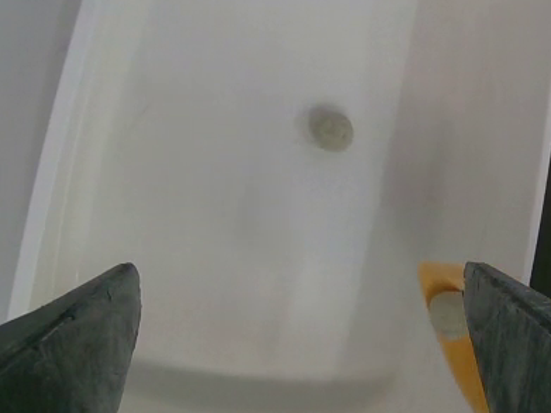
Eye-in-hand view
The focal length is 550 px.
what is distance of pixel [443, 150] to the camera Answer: Maybe 0.470m.
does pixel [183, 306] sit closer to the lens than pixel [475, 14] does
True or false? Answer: true
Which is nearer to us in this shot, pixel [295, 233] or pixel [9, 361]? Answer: Looks like pixel [9, 361].
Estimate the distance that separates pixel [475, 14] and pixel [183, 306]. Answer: About 0.352m.
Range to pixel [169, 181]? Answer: The depth is 0.391m.
